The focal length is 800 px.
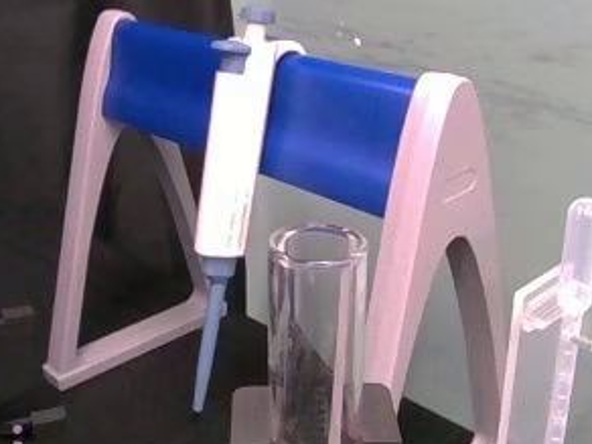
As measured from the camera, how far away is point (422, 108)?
366 millimetres

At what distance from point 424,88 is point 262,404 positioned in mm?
244

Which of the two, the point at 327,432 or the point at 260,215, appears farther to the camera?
the point at 260,215

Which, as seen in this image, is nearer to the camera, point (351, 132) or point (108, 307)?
point (351, 132)

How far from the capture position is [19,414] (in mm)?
579

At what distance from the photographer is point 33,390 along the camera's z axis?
23.83 inches

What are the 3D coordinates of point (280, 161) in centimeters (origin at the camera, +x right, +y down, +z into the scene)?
(-0.9, -3.4, 43.7)

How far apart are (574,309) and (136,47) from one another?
1.060ft

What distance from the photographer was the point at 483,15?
2.542 ft

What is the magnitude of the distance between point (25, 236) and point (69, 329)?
0.274 metres

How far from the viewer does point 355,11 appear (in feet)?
2.882

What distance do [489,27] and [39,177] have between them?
20.76 inches

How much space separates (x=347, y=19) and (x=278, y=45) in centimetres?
48.7

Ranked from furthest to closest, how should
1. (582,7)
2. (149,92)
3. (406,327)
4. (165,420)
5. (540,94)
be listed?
(540,94), (582,7), (165,420), (149,92), (406,327)

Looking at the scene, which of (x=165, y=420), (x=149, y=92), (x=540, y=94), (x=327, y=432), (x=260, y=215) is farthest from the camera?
(x=260, y=215)

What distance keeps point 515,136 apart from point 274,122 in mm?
434

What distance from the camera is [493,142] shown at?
2.716 feet

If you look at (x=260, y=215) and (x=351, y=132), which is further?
(x=260, y=215)

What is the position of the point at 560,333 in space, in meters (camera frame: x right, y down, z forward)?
(0.117, 0.049, 0.365)

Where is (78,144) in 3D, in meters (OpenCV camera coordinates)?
(-0.161, -0.057, 0.578)

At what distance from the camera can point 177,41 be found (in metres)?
0.502

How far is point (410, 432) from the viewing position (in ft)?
1.858

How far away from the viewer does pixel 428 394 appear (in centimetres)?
103.7
